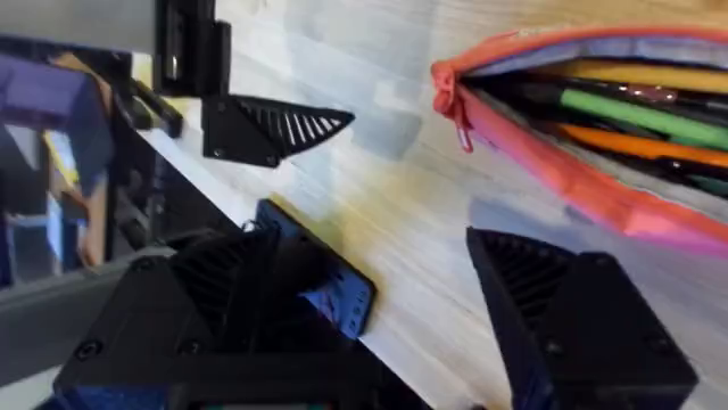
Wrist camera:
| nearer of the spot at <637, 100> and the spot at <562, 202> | spot at <637, 100> |
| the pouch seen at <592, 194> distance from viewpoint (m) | 0.209 |
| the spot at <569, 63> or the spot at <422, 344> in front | spot at <569, 63> |
